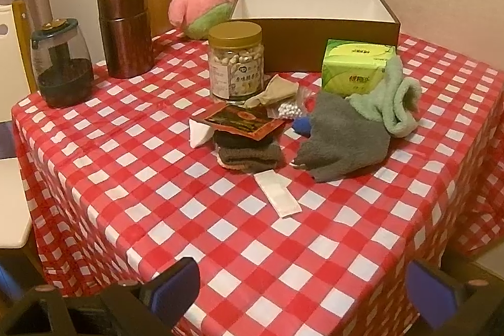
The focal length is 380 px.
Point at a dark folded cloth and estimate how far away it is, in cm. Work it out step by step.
Position in the image: (248, 155)
Edges: (216, 151), (282, 155)
Span in the image = sqrt((282 - 216)^2 + (155 - 151)^2) = 66 px
True span ≈ 9.4 cm
Depth = focal length * true span / span in the image = 380 * 9.4 / 66 = 54.1 cm
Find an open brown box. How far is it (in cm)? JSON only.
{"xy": [314, 25], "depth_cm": 69.7}
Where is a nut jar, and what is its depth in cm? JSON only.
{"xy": [235, 60], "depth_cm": 60.8}
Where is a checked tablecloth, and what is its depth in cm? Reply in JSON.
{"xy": [263, 246], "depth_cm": 43.9}
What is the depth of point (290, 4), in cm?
89.4
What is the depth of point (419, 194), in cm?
50.9
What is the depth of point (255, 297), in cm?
38.5
